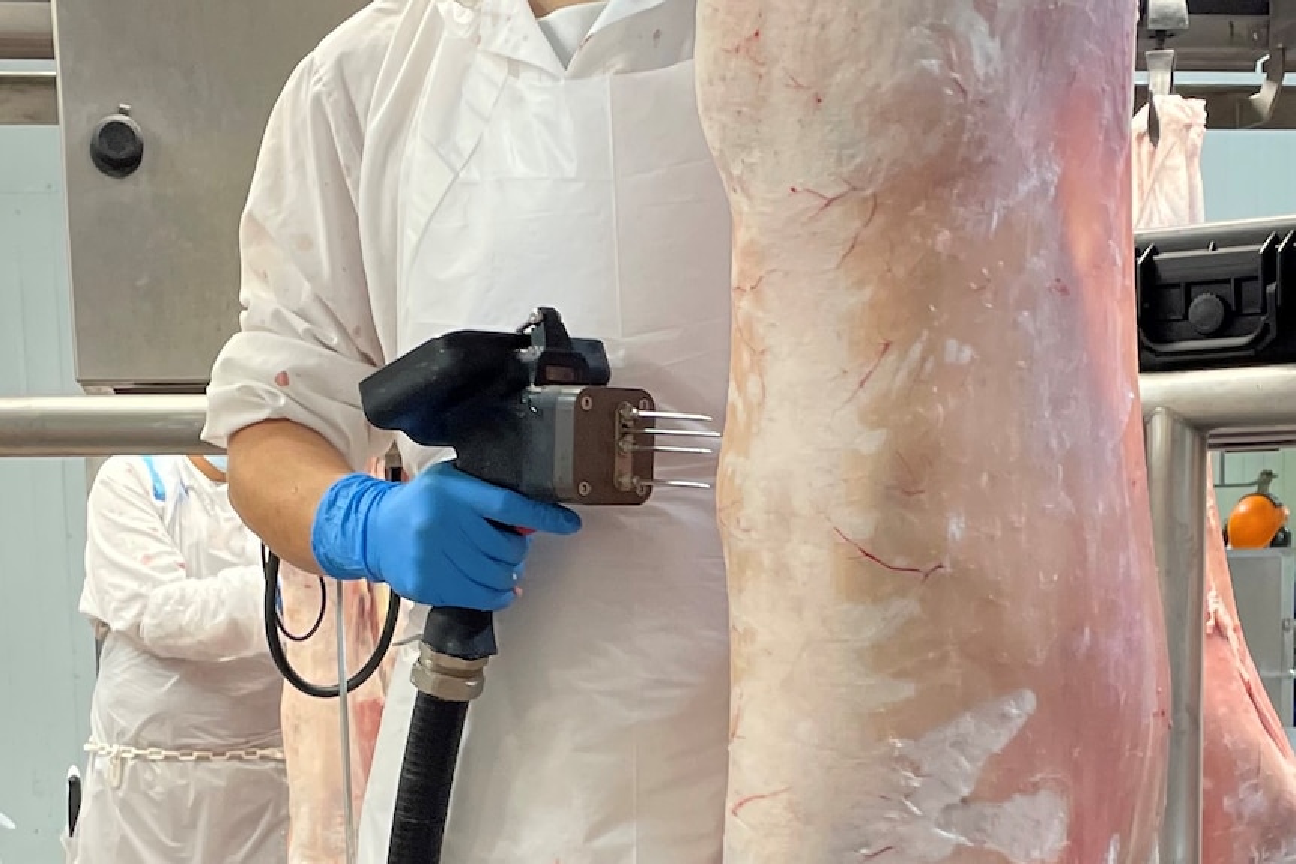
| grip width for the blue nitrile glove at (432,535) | 0.1 m. |
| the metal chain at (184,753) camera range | 3.6 m. |
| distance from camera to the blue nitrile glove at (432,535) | 1.5 m. |
